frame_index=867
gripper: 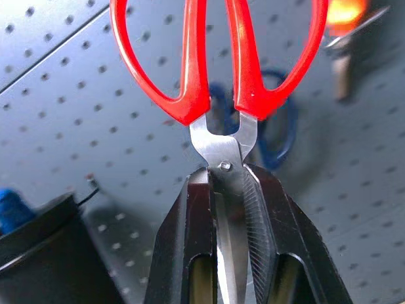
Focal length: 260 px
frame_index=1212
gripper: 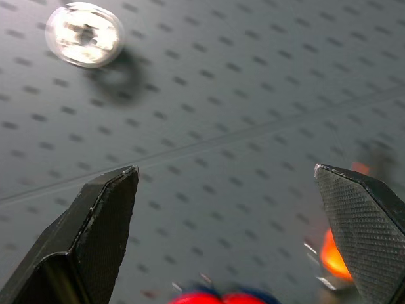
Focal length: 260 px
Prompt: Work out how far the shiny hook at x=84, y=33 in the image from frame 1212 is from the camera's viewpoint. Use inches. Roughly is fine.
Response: roughly 9 in

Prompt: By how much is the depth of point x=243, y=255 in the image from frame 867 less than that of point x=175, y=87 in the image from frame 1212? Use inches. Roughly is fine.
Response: 5 in

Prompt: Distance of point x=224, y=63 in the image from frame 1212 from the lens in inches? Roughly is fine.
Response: roughly 9 in

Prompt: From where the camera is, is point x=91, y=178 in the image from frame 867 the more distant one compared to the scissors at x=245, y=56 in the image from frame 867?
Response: yes

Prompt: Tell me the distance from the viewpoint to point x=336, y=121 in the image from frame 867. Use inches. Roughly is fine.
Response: roughly 9 in

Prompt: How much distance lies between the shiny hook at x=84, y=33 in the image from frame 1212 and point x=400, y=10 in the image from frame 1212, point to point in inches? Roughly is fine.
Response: roughly 12 in

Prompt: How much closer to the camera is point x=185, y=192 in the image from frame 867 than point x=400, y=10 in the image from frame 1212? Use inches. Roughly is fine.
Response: 7 in

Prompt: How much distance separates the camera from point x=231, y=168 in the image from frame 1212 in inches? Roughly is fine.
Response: roughly 9 in

